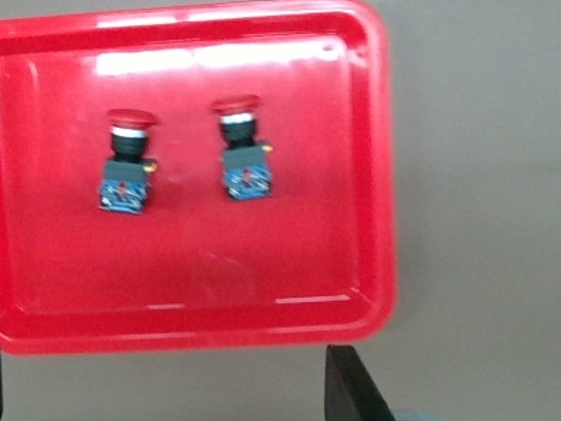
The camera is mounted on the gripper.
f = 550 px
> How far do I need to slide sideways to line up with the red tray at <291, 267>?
That's 8.4cm to the right.
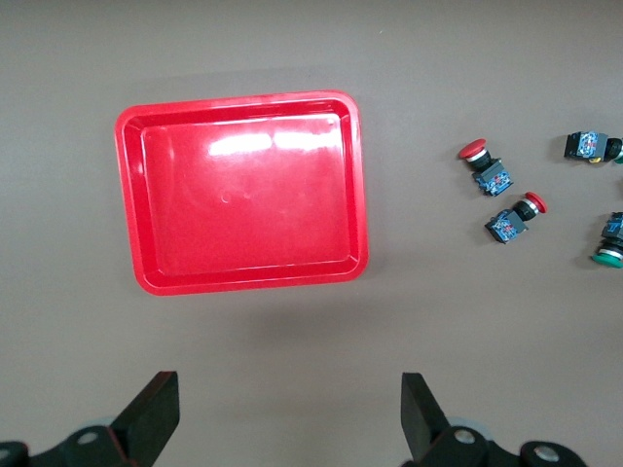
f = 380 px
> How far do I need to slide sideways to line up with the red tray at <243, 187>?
That's 9.3cm to the left.
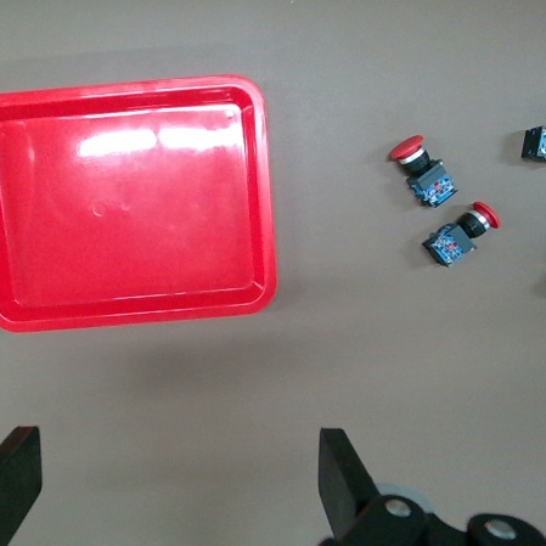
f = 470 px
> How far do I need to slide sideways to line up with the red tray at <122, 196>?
That's 9.2cm to the left.
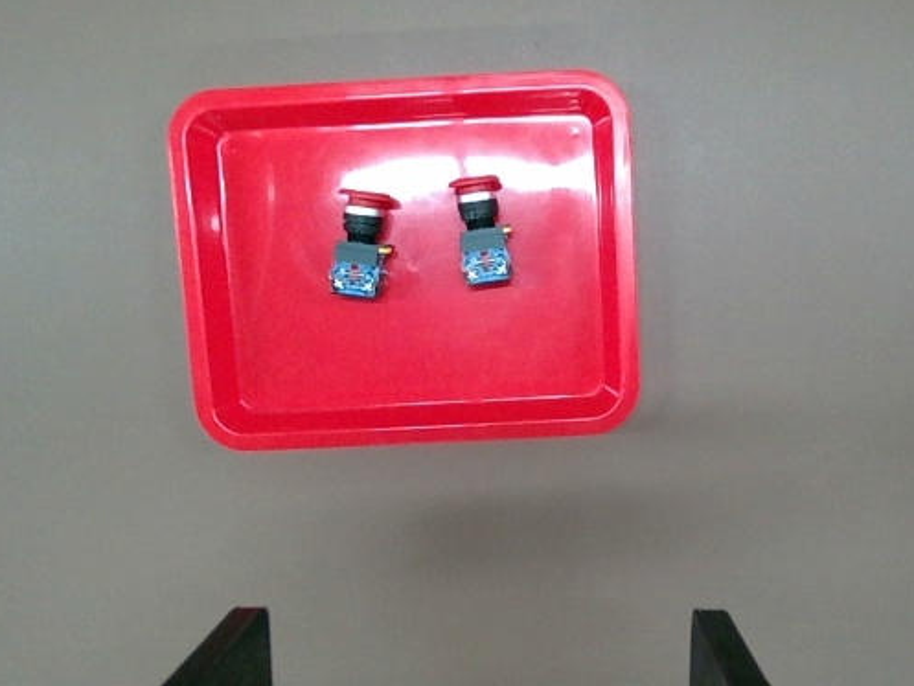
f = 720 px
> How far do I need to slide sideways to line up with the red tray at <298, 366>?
That's 16.9cm to the left.
